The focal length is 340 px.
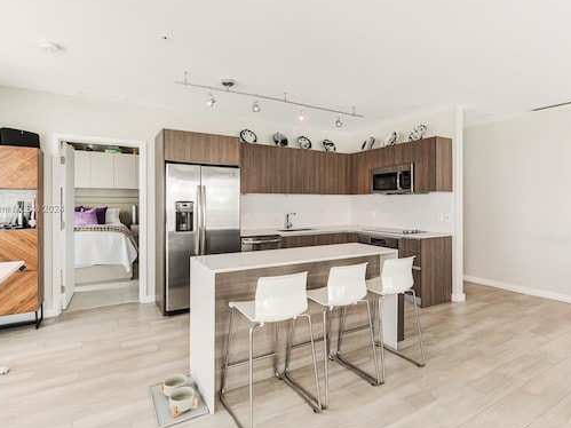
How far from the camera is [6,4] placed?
223cm

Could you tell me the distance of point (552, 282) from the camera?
479cm

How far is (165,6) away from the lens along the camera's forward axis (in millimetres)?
2262

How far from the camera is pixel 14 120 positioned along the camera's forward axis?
381 cm

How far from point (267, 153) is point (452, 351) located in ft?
11.6

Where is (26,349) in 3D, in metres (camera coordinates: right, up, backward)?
(-2.38, -1.25, -3.13)

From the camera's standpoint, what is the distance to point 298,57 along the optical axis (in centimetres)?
309

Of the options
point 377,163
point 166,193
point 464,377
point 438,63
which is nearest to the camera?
point 464,377

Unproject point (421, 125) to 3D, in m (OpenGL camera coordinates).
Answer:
(2.02, 1.32, -5.01)

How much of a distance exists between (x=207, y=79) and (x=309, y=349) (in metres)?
2.88

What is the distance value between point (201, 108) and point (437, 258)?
3800 mm

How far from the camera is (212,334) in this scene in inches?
88.2

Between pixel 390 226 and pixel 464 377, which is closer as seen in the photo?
pixel 464 377

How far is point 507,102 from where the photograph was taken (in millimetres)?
4417

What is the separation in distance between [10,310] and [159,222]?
1.71 meters

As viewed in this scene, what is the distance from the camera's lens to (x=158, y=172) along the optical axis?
4.27 meters

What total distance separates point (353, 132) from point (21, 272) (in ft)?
17.4

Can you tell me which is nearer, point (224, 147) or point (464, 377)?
point (464, 377)

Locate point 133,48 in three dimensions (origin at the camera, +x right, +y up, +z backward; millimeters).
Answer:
(-1305, 1419, -2876)

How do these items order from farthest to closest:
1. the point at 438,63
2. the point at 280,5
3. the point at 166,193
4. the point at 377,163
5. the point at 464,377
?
1. the point at 377,163
2. the point at 166,193
3. the point at 438,63
4. the point at 464,377
5. the point at 280,5

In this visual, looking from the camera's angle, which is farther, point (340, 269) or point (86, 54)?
point (86, 54)

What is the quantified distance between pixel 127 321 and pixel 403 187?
4053 mm

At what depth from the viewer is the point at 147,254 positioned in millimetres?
4553
